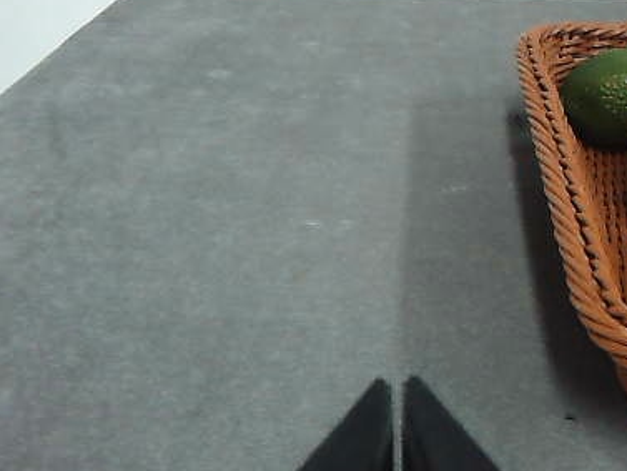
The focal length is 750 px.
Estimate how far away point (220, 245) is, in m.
0.359
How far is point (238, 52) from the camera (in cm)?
57.5
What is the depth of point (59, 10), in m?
0.715
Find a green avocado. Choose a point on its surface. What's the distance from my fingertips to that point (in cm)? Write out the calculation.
Where the fingertips would meet: pixel (404, 400), depth ≈ 12.3 cm
Green avocado: pixel (609, 92), depth ≈ 40.5 cm
Ahead = object depth - fingertip depth = 40.5 - 12.3 = 28.2 cm
Right of the fingertips ≈ 11.2 cm
Down from the fingertips ≈ -9.8 cm
Distance = sqrt(ahead^2 + right^2 + down^2) = sqrt(28.2^2 + 11.2^2 + (-9.8)^2) = 31.9 cm
